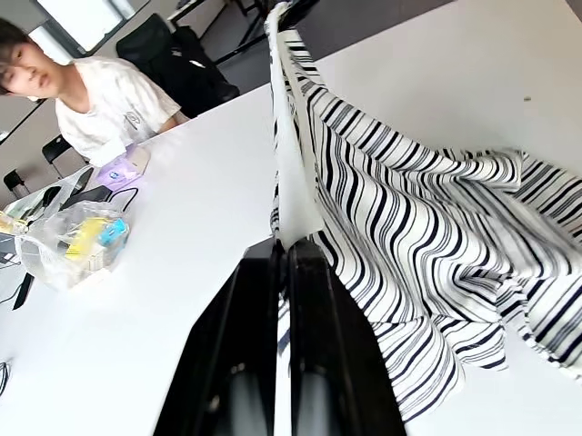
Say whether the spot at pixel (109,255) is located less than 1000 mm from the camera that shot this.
Yes
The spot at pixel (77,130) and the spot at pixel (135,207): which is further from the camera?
spot at pixel (77,130)
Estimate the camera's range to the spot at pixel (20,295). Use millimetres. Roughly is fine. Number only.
714
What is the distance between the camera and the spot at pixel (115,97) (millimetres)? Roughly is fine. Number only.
926
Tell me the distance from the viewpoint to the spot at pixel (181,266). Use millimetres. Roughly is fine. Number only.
467
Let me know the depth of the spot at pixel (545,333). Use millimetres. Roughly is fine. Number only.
201
